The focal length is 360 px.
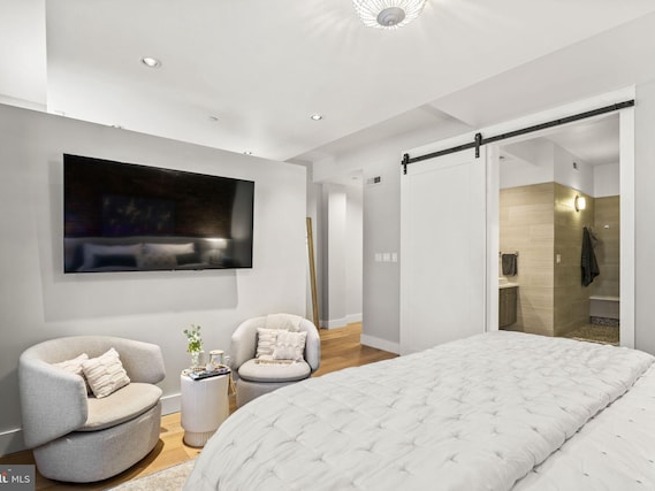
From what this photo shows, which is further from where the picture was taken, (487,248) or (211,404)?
(487,248)

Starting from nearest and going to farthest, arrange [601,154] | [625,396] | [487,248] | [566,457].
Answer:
[566,457], [625,396], [487,248], [601,154]

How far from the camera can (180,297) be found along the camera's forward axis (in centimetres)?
319

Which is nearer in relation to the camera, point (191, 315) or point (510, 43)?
point (510, 43)

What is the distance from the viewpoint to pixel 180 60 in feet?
8.16

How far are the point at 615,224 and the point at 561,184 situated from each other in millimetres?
1888

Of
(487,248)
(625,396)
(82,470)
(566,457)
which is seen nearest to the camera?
(566,457)

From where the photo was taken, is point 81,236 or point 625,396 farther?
point 81,236

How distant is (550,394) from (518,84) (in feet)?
8.38

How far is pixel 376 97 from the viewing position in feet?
10.0

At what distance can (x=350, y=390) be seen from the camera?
1.65 m

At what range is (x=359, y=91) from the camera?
9.70 ft

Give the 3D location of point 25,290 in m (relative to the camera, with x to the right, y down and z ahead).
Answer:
(-2.11, 0.31, 2.48)

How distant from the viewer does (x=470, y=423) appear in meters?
1.30

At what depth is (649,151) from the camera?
9.04ft

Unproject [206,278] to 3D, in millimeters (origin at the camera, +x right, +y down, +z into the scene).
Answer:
(-1144, 316, 3368)

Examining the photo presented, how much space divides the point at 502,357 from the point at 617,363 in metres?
0.57

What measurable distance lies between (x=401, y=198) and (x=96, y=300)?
3.46 metres

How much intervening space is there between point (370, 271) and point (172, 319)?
2.92 metres

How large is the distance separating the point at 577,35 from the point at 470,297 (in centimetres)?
246

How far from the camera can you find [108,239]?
2.75 meters

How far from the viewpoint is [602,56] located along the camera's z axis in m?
2.57

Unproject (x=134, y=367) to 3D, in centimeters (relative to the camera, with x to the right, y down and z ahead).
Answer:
(-144, 91, 264)
